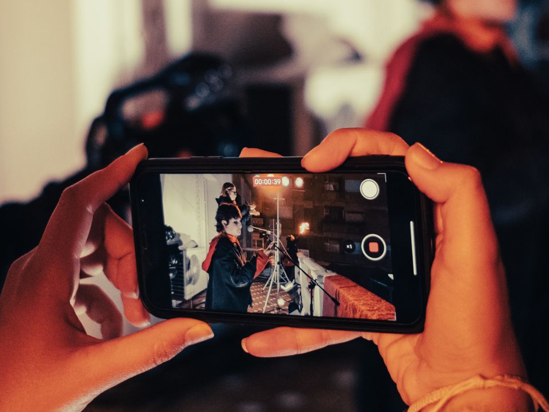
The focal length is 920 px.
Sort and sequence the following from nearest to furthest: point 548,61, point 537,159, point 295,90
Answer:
point 537,159 → point 295,90 → point 548,61

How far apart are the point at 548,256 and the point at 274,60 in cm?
224

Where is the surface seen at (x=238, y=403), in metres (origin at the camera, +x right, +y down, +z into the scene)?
(-0.11, 0.60, 2.88)

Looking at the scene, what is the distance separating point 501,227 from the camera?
1.62 metres

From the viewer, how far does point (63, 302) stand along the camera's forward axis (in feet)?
2.07

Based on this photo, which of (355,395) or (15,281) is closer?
(15,281)

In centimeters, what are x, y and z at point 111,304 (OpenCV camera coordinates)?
(-12, 7, 71)

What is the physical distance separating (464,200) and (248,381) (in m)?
2.56

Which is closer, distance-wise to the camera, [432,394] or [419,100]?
[432,394]

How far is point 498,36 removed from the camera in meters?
1.82

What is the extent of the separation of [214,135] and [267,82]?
8.29 feet

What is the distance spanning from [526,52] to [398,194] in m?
2.49

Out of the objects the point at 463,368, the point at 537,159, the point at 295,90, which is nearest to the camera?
the point at 463,368

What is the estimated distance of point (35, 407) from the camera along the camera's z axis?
63 cm

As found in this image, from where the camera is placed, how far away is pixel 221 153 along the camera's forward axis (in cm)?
99

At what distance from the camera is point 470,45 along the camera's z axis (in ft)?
5.61

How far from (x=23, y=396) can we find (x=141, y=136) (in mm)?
437

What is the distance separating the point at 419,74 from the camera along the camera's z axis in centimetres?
165

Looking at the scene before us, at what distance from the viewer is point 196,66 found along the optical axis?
3.41 feet

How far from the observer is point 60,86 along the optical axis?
10.1ft

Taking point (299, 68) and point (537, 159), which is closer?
point (537, 159)

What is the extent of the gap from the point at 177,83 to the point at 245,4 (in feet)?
9.47

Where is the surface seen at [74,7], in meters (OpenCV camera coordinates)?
(-0.65, -0.65, 3.00)
